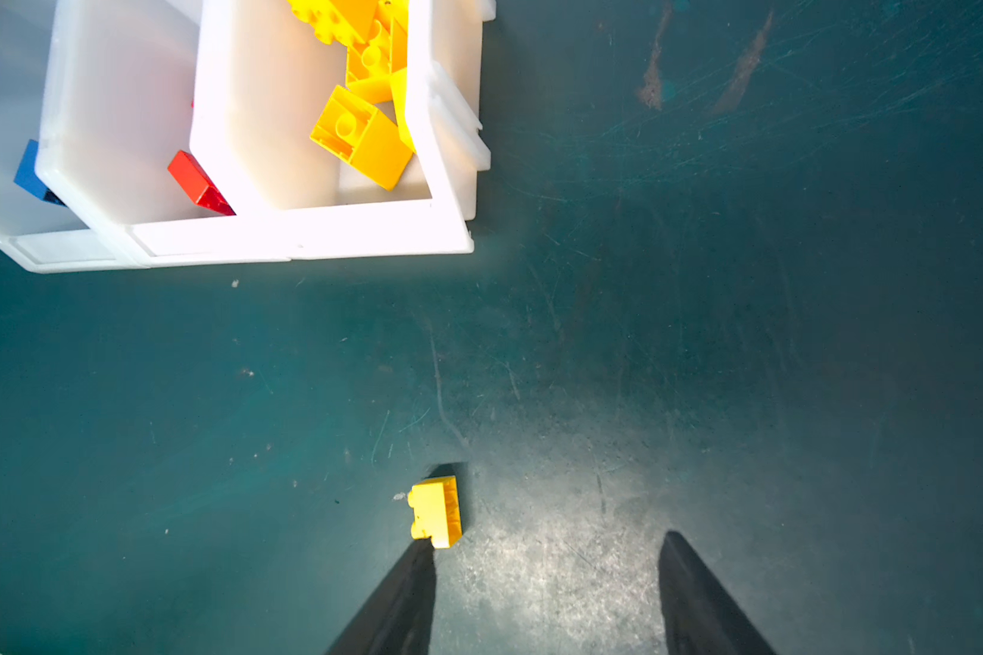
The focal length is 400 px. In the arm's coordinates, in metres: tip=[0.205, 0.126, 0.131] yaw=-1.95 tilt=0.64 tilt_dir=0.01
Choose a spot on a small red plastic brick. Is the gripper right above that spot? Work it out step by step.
Small red plastic brick: at (184, 167)
Spot straight below the gripper: (596, 462)
Gap right in the picture ~ -0.261 m
Gap up in the picture ~ 0.172 m
Picture right, in the arm's axes = (cos(yaw), sin(yaw)) = (cos(-1.95), sin(-1.95)) = (-0.370, -0.929)
Picture up, in the arm's axes = (-sin(yaw), cos(yaw)) = (0.929, -0.370)
Move = gap right * picture right + gap up * picture up = -0.261 * (-0.370, -0.929) + 0.172 * (0.929, -0.370) = (0.256, 0.179) m
Goal = tip + move = (0.205, 0.126) + (0.256, 0.179) = (0.461, 0.305) m
Length of the move = sqrt(0.256**2 + 0.179**2) = 0.312 m
Lined up (within 0.02 m)? 0.312 >= 0.02, so no
